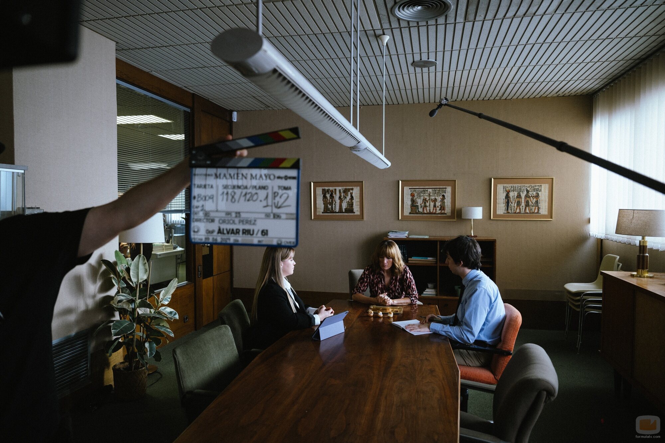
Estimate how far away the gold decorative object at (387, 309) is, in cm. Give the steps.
Opposite edges: (368, 309), (402, 310)
Real span ≈ 28.3 cm
Apparent span = √((402 − 368)² + (310 − 309)²) = 34 px
Focal length ≈ 410 px
Depth = focal length × real span / apparent span = 410 × 28.3 / 34 = 341.3 cm
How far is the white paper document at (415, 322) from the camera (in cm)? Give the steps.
Opposite edges: (391, 322), (431, 333)
Real span ≈ 29.8 cm
Apparent span = √((431 − 391)² + (333 − 322)²) = 41 px
Depth = focal length × real span / apparent span = 410 × 29.8 / 41 = 298.0 cm
